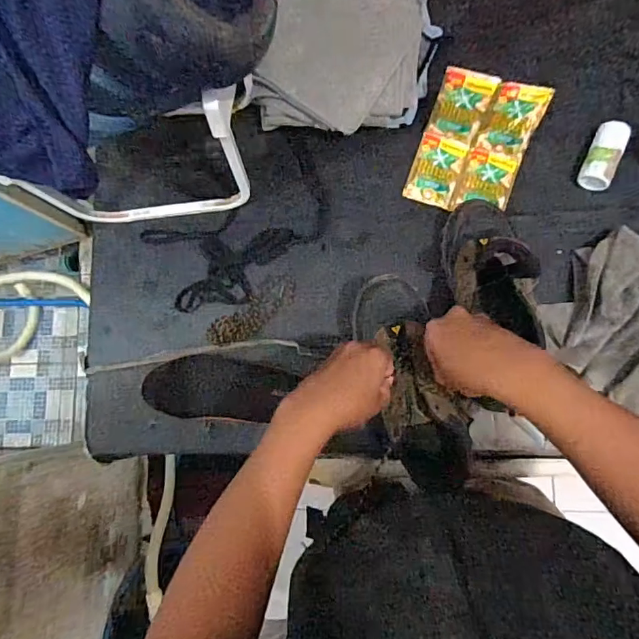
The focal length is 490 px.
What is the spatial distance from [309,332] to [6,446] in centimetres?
124.1

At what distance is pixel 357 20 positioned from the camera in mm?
663

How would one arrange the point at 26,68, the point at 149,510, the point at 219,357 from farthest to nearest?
the point at 149,510 > the point at 219,357 > the point at 26,68

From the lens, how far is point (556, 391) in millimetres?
421

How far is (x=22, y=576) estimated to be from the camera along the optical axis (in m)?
0.988

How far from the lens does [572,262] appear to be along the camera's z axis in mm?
682

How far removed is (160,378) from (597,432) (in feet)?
1.869

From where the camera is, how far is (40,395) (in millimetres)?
1455

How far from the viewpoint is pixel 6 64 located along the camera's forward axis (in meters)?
0.386

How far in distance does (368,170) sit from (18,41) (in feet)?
1.561

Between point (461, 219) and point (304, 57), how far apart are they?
1.009 ft

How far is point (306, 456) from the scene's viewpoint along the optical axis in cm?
45.8

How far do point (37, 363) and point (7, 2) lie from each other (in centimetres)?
132.4

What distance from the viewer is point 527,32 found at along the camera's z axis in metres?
0.769

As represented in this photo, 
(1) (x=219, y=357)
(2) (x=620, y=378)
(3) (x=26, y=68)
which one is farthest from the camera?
(1) (x=219, y=357)

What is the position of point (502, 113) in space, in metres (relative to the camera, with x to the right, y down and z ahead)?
(0.252, -0.282, 0.674)

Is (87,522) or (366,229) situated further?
(87,522)

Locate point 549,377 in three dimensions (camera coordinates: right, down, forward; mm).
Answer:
(201, 51, 428)

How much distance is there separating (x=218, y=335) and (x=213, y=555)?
1.209 feet

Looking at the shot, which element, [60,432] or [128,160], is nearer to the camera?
[128,160]

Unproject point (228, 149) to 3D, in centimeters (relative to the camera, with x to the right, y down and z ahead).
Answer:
(-10.9, -20.3, 58.7)

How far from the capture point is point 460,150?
72.4cm

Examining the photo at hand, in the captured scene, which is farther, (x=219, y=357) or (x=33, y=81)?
(x=219, y=357)
